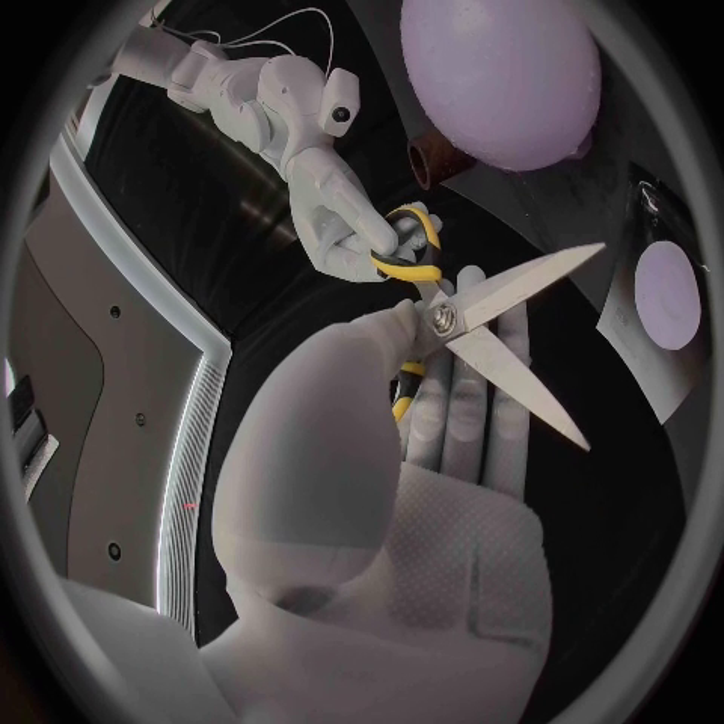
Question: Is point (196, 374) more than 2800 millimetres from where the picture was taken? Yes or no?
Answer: No.

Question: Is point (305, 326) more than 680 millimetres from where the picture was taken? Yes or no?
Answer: Yes.

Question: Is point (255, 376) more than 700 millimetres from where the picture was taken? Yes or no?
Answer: Yes.

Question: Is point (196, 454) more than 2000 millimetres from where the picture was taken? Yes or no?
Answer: No.

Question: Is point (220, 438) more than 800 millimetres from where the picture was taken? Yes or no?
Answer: Yes.

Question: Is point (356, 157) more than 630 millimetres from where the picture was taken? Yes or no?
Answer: Yes.

